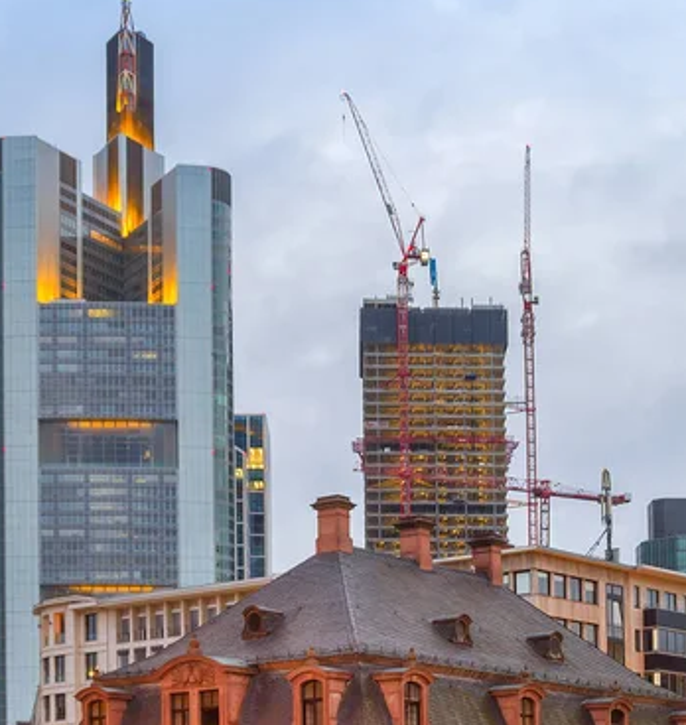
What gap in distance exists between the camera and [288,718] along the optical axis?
70.8 m

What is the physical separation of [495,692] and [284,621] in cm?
807

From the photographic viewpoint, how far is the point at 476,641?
7872 cm

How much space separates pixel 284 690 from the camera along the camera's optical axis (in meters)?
71.6

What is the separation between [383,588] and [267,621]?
519 centimetres

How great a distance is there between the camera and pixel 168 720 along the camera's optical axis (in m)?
73.6

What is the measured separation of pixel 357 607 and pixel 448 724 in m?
5.18

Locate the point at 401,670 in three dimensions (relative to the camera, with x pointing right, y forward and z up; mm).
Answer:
(1914, 70136, -10187)

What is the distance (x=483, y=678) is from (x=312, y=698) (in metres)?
8.87

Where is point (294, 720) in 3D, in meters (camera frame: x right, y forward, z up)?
(-1.59, 69.90, -11.76)

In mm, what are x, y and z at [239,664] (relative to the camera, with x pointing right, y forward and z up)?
(-3506, 72149, -10253)

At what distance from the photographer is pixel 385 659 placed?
235 ft

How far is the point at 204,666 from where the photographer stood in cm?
7238

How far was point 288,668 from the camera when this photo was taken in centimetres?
7158

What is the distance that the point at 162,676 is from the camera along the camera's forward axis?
242 feet

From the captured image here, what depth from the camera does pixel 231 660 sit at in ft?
238

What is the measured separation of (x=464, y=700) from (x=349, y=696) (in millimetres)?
6319

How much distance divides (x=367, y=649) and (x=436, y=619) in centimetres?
751
